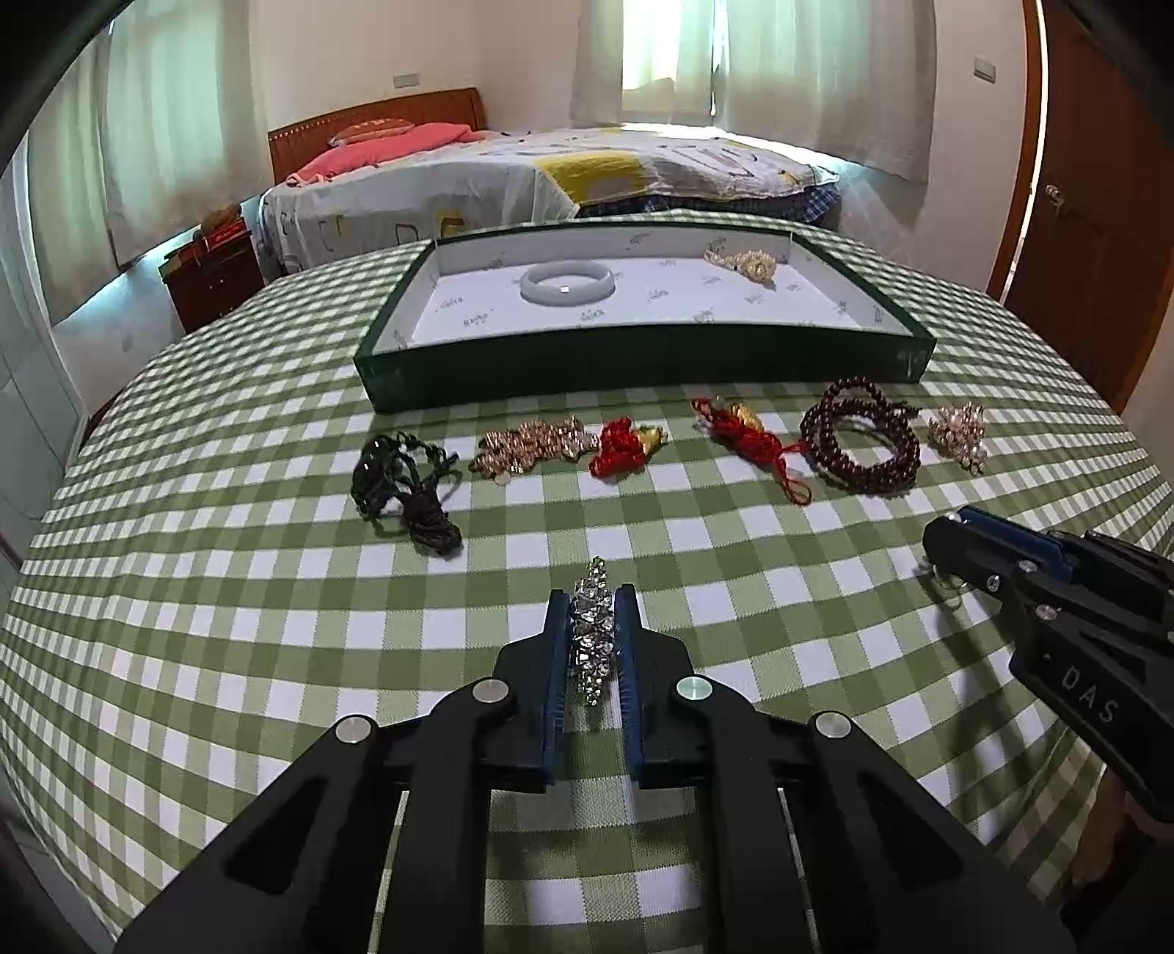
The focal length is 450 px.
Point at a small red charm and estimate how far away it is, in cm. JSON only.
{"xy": [625, 448], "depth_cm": 17.6}
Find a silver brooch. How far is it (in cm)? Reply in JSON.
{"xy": [593, 624], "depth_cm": 12.1}
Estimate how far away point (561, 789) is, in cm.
10.1
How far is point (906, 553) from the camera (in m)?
0.148
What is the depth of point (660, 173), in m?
0.663
